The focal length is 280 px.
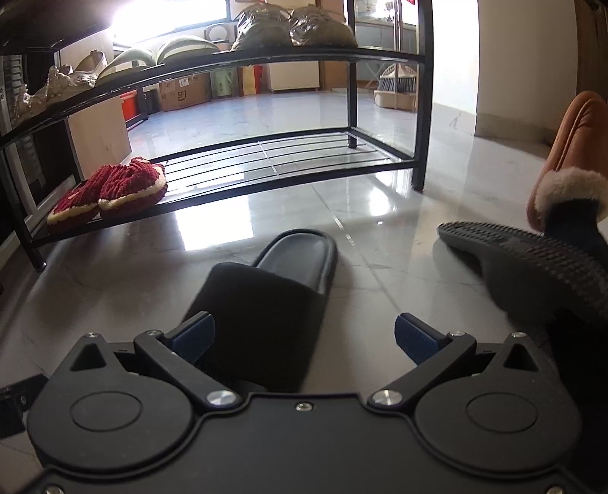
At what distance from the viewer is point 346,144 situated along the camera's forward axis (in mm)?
760

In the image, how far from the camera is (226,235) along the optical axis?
41.1 centimetres

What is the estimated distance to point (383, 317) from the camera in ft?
0.903

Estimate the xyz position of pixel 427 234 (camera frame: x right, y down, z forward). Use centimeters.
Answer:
(18.1, -2.1, 39.1)

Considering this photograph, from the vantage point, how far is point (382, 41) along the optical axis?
2.063 m

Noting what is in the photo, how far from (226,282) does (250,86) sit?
2.816m

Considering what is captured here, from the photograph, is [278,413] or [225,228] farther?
[225,228]

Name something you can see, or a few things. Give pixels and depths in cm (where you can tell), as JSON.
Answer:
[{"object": "brown fur-lined slipper", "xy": [570, 151]}, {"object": "black slide sandal", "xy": [265, 288], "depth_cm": 22.3}]

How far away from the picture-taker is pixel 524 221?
1.351 feet

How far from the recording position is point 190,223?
44.6cm

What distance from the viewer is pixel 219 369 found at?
193 millimetres

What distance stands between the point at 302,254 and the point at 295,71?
2509 millimetres

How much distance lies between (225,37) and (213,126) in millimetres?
1928

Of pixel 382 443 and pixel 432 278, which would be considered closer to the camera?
pixel 382 443

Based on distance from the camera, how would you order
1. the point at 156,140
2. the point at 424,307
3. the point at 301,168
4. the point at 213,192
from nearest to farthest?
1. the point at 424,307
2. the point at 213,192
3. the point at 301,168
4. the point at 156,140

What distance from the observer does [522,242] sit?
0.274 m

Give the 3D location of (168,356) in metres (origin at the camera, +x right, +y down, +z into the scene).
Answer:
(-0.040, 0.031, 0.071)

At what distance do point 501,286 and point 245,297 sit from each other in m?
0.253
